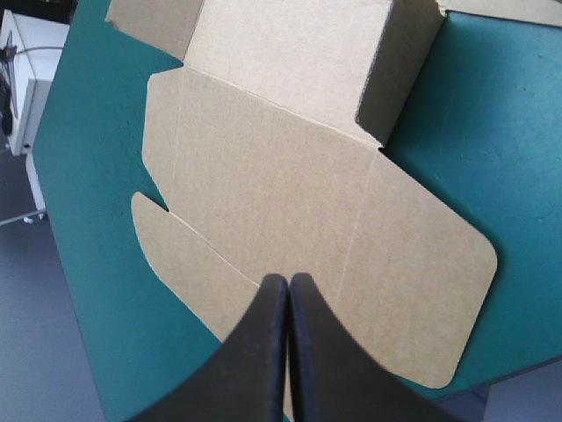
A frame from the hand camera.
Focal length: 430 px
I can touch the smooth teal-green cover located at (486, 153) with my fingertips by moving 12 cm to the right, 0 cm up and 15 cm forward.
Depth-wise, along the approach, the brown cut-cardboard box located at (272, 180) lies in front of the fingers by 28 cm.
